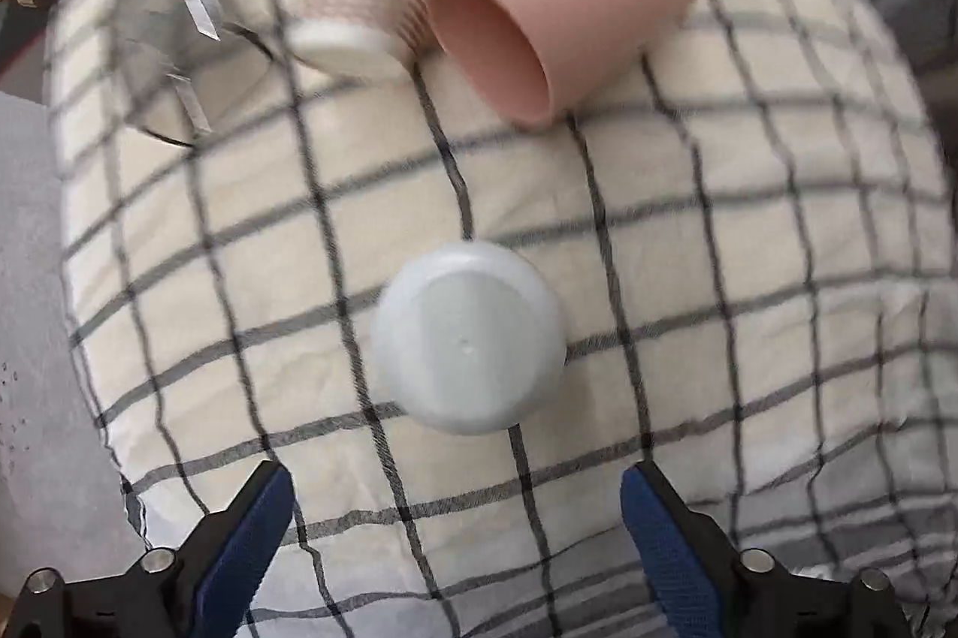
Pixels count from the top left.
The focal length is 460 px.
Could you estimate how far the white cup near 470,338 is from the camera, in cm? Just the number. 13.5
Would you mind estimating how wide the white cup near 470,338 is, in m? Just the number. 0.061
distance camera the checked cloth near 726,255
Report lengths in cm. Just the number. 18.8
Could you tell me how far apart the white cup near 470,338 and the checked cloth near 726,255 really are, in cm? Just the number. 13.9
